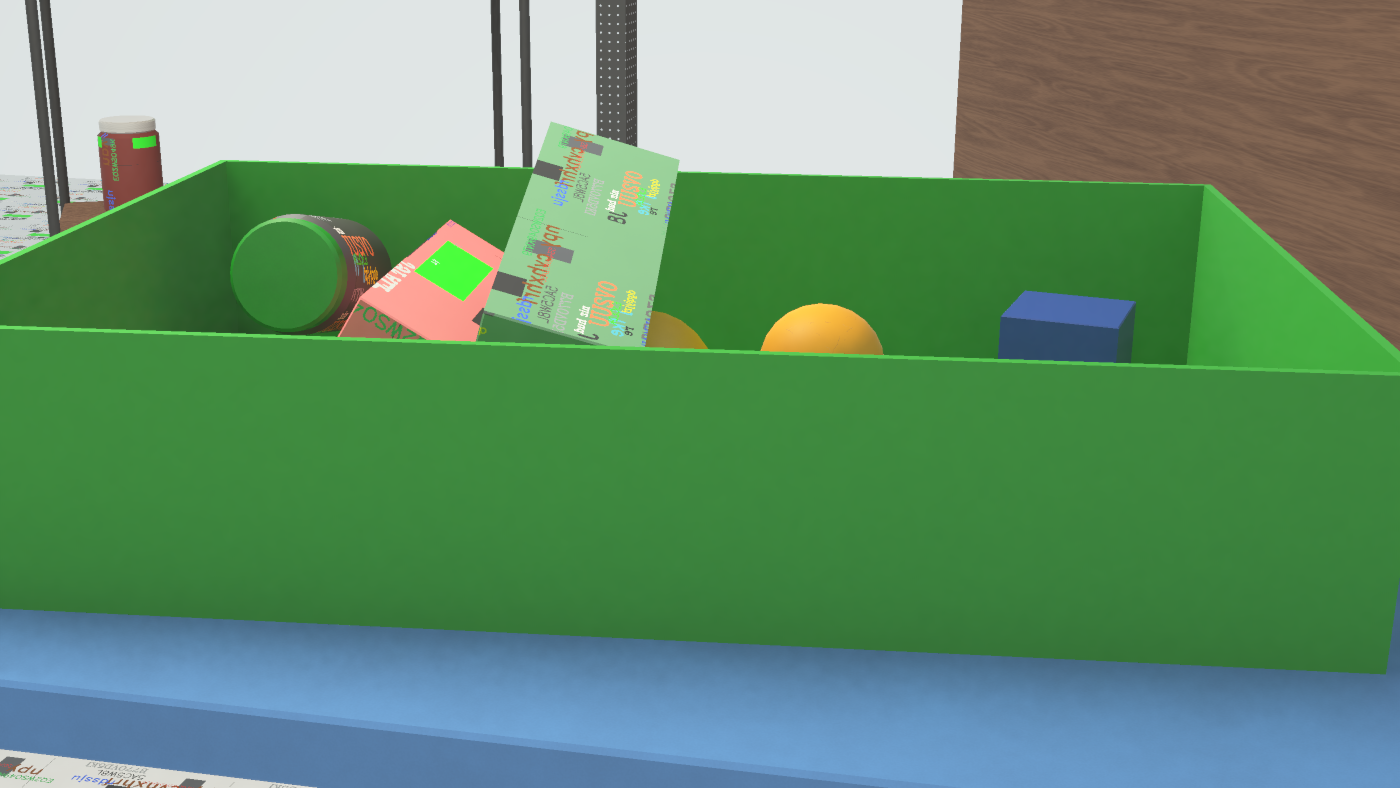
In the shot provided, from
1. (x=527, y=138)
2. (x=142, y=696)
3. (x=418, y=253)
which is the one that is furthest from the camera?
(x=527, y=138)

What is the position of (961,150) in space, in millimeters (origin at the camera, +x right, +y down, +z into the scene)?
(914, -851, 5921)

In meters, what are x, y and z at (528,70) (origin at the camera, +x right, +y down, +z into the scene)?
(-0.223, -0.421, 2.207)

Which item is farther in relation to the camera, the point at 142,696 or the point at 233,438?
the point at 233,438

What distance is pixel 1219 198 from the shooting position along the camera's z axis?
3.138 ft

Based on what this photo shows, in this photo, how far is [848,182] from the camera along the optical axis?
1014 mm

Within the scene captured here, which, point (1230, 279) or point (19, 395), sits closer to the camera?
point (19, 395)

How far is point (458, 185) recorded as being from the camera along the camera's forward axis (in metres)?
1.035

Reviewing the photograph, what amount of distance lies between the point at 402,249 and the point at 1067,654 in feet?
1.779

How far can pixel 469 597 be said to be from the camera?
679 millimetres

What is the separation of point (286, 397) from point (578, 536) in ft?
0.414

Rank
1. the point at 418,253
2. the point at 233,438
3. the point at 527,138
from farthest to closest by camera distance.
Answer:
the point at 527,138
the point at 418,253
the point at 233,438

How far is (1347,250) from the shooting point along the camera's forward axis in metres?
3.967

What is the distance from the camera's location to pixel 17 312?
787mm

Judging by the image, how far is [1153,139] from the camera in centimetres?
473.3

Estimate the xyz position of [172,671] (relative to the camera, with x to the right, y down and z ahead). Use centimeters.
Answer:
(-20.1, 10.6, 64.7)

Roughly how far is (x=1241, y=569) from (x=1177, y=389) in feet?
0.253

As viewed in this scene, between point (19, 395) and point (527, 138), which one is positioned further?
point (527, 138)

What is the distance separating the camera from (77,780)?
206.5 centimetres

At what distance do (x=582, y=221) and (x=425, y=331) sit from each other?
96 millimetres

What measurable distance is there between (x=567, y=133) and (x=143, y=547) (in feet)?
1.000

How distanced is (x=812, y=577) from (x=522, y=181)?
44.6cm

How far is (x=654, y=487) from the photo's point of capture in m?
0.658
